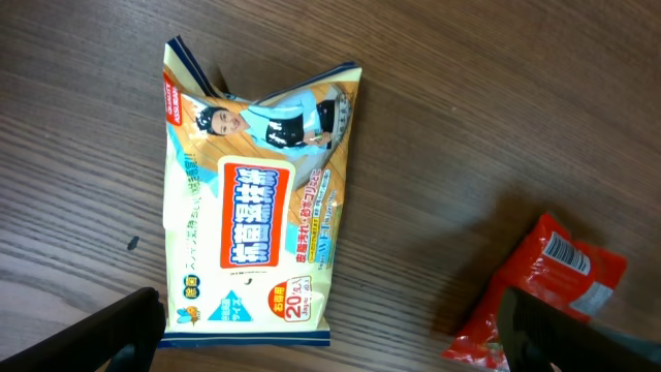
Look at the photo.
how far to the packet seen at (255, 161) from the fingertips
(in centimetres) 13.6 cm.
